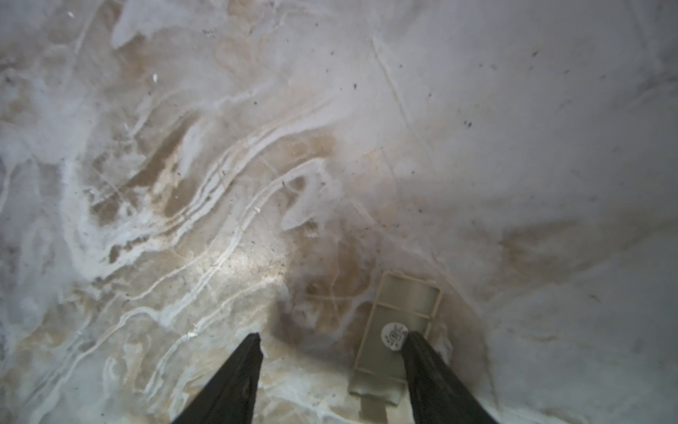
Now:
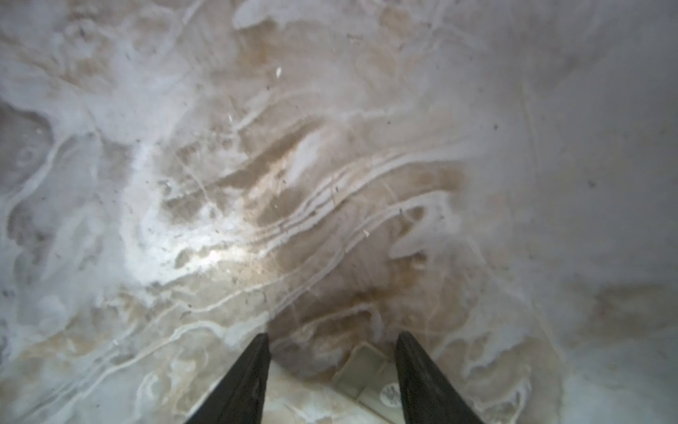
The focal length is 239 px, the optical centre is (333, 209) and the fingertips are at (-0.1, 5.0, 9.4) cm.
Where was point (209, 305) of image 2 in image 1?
[142, 293]
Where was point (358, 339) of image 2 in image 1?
[271, 311]
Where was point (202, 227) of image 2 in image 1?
[123, 225]
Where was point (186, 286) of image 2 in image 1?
[121, 278]
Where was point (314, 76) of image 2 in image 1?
[183, 75]
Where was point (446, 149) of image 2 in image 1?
[312, 117]
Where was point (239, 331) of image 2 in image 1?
[169, 313]
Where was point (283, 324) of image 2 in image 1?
[204, 303]
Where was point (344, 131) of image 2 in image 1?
[218, 119]
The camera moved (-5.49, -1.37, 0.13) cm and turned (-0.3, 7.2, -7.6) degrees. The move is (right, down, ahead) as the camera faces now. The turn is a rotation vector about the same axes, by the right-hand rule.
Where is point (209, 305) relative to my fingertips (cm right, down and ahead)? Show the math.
Same point in image 1: (142, 293)
Lens distortion: small
Corrected for the turn = (142, 293) rotated by (0.3, -7.2, 7.6) degrees = (76, 271)
Parallax in x = 76 - 209 = -133 px
Pixels from centre = 76 - 333 = -257 px
Depth = (focal length × move right - pixels from centre × move ahead) / parallax = (239 × (-5.49) - (-257) × 0.13) / (-133) = (-1312.11 - (-33.41)) / (-133) = -1278.7 / (-133) = 9.6 cm
Right of the camera ≈ -5.0 cm
Down from the camera ≈ 3.6 cm
From the fingertips = (right, down, depth) - fingertips = (-5.0, 3.6, 9.6) - (-0.1, 5.0, 9.4) = (-4.9, -1.4, 0.2) cm
Between the fingers? maybe
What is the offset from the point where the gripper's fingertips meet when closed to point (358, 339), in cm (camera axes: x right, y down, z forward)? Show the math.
Same point in image 1: (271, 311)
Lens distortion: small
Corrected for the turn = (271, 311) rotated by (0.3, -7.2, 7.6) degrees = (224, 303)
Parallax in x = 224 - 358 = -134 px
Pixels from centre = 224 - 333 = -109 px
Depth = (focal length × move right - pixels from centre × move ahead) / parallax = (239 × (-5.49) - (-109) × 0.13) / (-134) = (-1312.11 - (-14.17)) / (-134) = -1297.94 / (-134) = 9.7 cm
Right of the camera ≈ 1.0 cm
Down from the camera ≈ 5.0 cm
From the fingertips = (right, down, depth) - fingertips = (1.0, 5.0, 9.7) - (-0.1, 5.0, 9.4) = (1.1, 0.0, 0.3) cm
Between the fingers? yes
